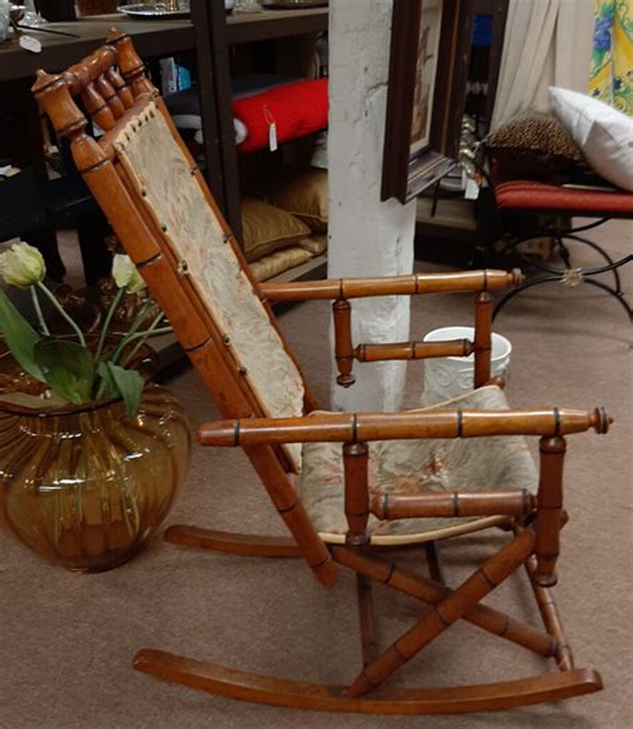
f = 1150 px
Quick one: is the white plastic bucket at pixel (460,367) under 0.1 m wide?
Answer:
no
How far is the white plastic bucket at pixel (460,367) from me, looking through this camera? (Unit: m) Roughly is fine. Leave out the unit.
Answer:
3.1
